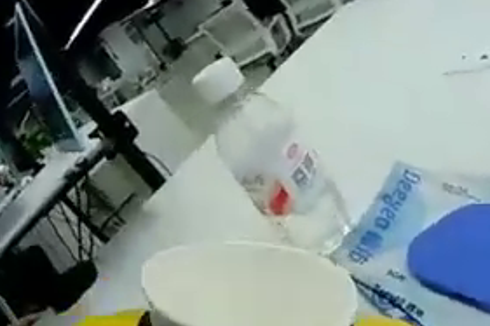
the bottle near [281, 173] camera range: 24.6 cm
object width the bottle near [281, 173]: 5.1 cm
